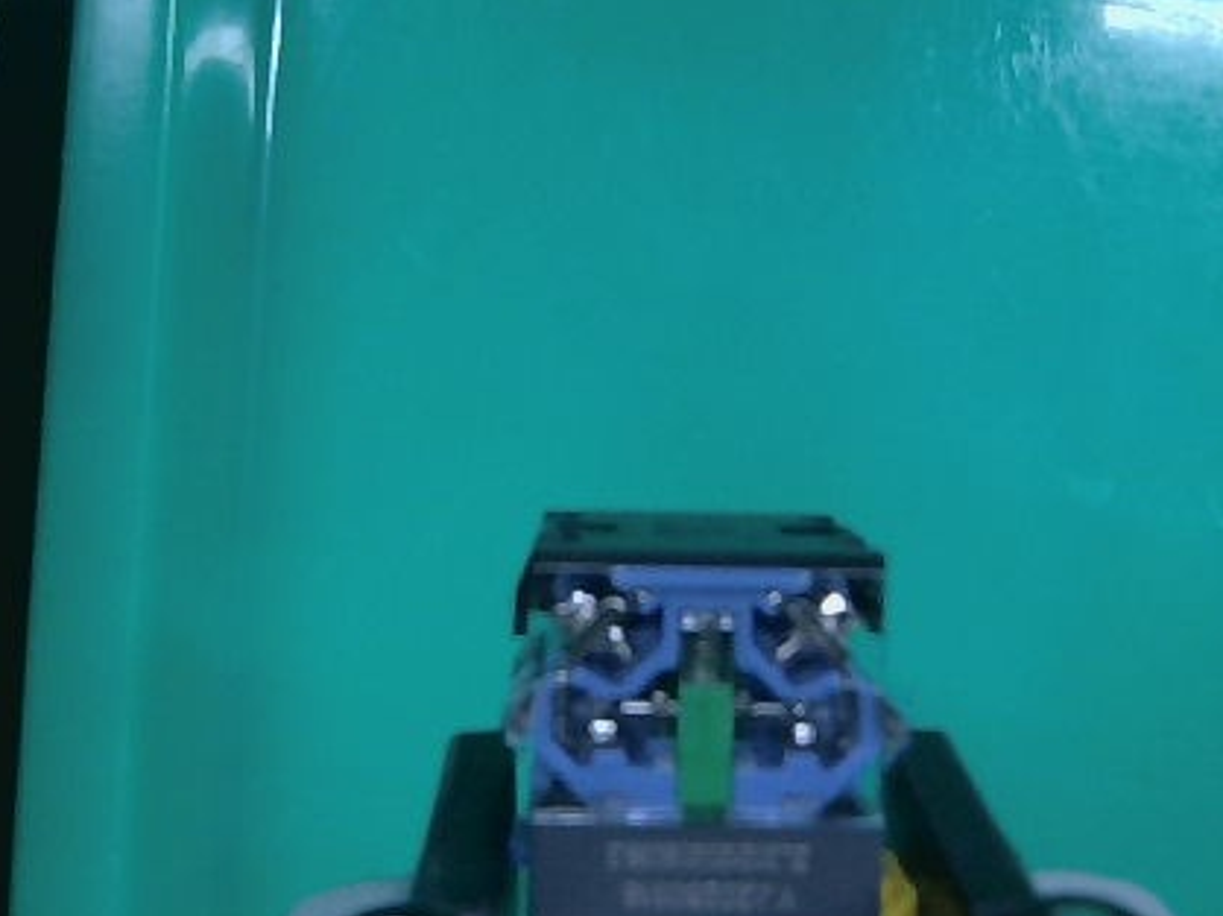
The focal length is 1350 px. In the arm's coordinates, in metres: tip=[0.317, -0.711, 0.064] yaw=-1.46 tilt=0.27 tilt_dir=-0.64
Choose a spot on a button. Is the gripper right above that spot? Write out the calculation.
Button: at (697, 759)
Where the gripper would land: (703, 821)
Offset right in the image ≈ -0.008 m
Offset up in the image ≈ 0.014 m
Image right, in the arm's axes = (cos(yaw), sin(yaw)) = (cos(-1.46), sin(-1.46)) = (0.111, -0.994)
Image up, in the arm's axes = (-sin(yaw), cos(yaw)) = (0.994, 0.111)
Move = offset right * image right + offset up * image up = -0.008 * (0.111, -0.994) + 0.014 * (0.994, 0.111) = (0.013, 0.010) m
New position = tip + move = (0.317, -0.711) + (0.013, 0.010) = (0.330, -0.701) m
Distance to move = sqrt(0.013^2 + 0.010^2) = 0.016 m
Lined up (within 0.02 m)? 0.016 < 0.02, so yes
